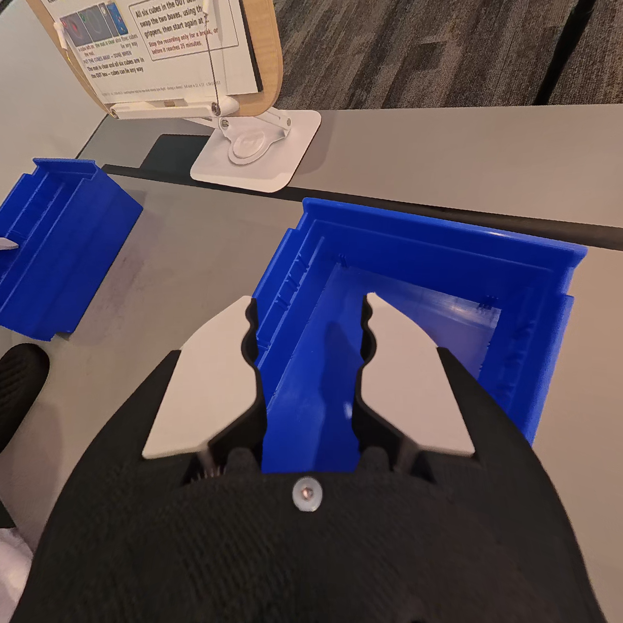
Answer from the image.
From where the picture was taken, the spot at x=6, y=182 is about 1.98 meters away.
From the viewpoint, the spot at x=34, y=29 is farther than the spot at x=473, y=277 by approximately 1.65 meters.
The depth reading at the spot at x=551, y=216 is 0.27 meters.
